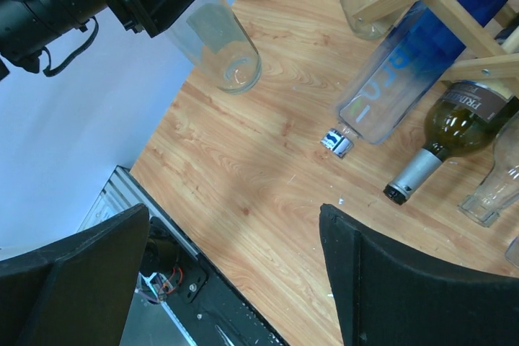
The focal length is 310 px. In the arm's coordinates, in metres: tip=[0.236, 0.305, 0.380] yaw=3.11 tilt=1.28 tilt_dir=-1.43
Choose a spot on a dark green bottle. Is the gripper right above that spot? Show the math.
Dark green bottle: pixel (476, 106)
Spot straight below the gripper: (369, 263)
Offset right in the image: about 0.148 m
Offset up in the image: about 0.145 m
Image right, in the arm's axes = (cos(yaw), sin(yaw)) = (cos(3.11), sin(3.11)) = (-1.000, 0.032)
Image up, in the arm's axes = (-sin(yaw), cos(yaw)) = (-0.032, -1.000)
Move = offset right * image right + offset up * image up = 0.148 * (-1.000, 0.032) + 0.145 * (-0.032, -1.000) = (-0.153, -0.140) m
New position = tip + move = (0.236, 0.305) + (-0.153, -0.140) = (0.083, 0.165) m
Distance to move = sqrt((-0.153)^2 + (-0.140)^2) = 0.207 m
Lined up (within 0.02 m)? 0.207 >= 0.02, so no
